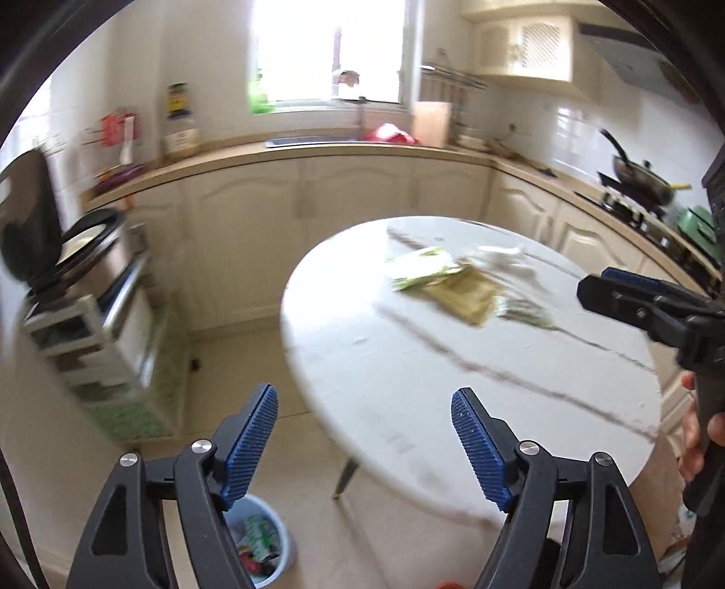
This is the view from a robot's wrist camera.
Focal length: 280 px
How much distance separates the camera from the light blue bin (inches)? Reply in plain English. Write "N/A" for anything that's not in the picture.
23.7 in from the camera.
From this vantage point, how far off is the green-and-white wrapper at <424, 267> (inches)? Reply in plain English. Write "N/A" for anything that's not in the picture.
It's roughly 17.2 in from the lens.
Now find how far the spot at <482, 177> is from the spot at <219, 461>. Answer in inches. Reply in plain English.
Roughly 57.6 in in a straight line.
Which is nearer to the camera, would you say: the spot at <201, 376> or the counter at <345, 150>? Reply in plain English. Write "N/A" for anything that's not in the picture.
Pretty sure it's the counter at <345, 150>.
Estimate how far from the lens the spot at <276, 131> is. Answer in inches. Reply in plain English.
Looks like 48.6 in.
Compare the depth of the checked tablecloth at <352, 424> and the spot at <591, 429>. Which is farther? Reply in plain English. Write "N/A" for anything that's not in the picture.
N/A
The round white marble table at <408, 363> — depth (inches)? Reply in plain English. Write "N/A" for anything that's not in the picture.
I'd say 12.2 in.
